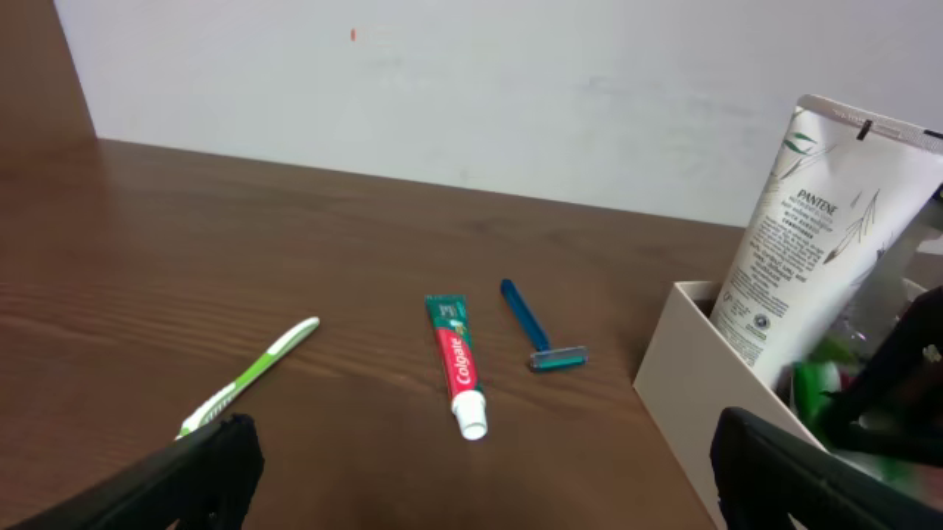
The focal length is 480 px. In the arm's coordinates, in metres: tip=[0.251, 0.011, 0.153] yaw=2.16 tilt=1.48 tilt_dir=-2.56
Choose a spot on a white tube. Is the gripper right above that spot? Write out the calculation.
White tube: at (856, 177)
Spot straight below the gripper: below the image
Error right in the image ≈ 0.166 m
Error up in the image ≈ 0.135 m
Image right, in the arm's axes = (cos(yaw), sin(yaw)) = (cos(2.16), sin(2.16)) = (-0.556, 0.831)
Image up, in the arm's axes = (-sin(yaw), cos(yaw)) = (-0.831, -0.556)
Move = error right × image right + error up × image up = 0.166 × (-0.556, 0.831) + 0.135 × (-0.831, -0.556) = (-0.204, 0.063) m
Goal = tip + move = (0.251, 0.011) + (-0.204, 0.063) = (0.047, 0.074) m
Distance to move = √((-0.204)² + 0.063²) = 0.214 m
Lined up (within 0.02 m)? 0.214 ≥ 0.02, so no
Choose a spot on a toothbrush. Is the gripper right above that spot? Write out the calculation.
Toothbrush: at (214, 405)
Spot straight below the gripper: below the image
Error right in the image ≈ -0.139 m
Error up in the image ≈ 0.138 m
Image right, in the arm's axes = (cos(yaw), sin(yaw)) = (cos(2.16), sin(2.16)) = (-0.556, 0.831)
Image up, in the arm's axes = (-sin(yaw), cos(yaw)) = (-0.831, -0.556)
Move = error right × image right + error up × image up = -0.139 × (-0.556, 0.831) + 0.138 × (-0.831, -0.556) = (-0.037, -0.192) m
Goal = tip + move = (0.251, 0.011) + (-0.037, -0.192) = (0.214, -0.181) m
Distance to move = √((-0.037)² + (-0.192)²) = 0.196 m
Lined up (within 0.02 m)? 0.196 ≥ 0.02, so no
